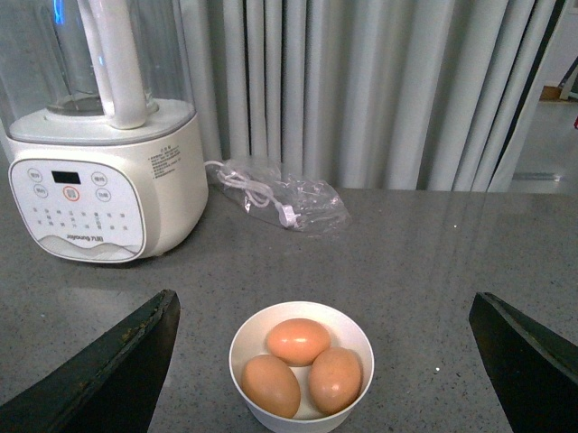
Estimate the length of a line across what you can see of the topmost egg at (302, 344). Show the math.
True span ≈ 4.4 cm
Endpoints: (281, 323), (315, 357)
Apparent span = sqrt((315 - 281)^2 + (357 - 323)^2) = 48 px
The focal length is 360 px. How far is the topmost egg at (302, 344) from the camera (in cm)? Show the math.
Depth = focal length * true span / apparent span = 360 * 4.4 / 48 = 33.0 cm
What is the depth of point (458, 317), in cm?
39.5
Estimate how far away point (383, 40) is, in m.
0.552
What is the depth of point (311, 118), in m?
0.615
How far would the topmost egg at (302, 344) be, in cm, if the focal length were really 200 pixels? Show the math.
Depth = focal length * true span / apparent span = 200 * 4.4 / 48 = 18.3 cm
